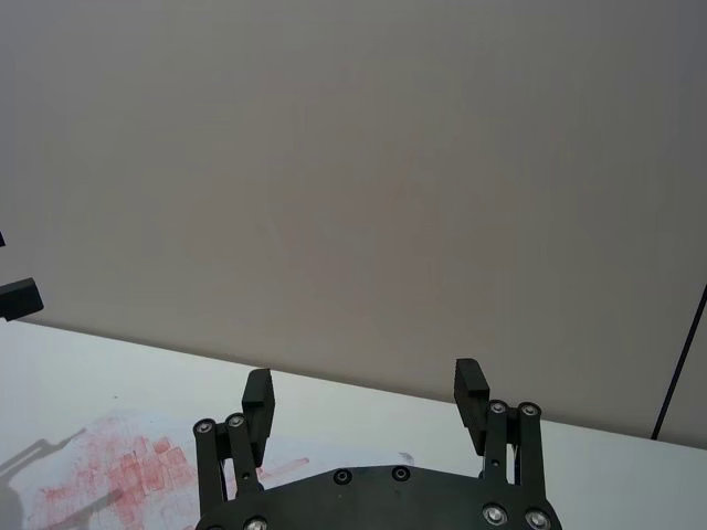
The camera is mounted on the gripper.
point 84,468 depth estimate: 14 in
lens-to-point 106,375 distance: 18 in
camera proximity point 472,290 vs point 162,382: Point 472,290
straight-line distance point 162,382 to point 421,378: 11 in
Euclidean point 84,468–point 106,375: 5 in
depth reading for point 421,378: 17 in
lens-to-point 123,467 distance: 14 in
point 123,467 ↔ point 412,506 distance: 14 in
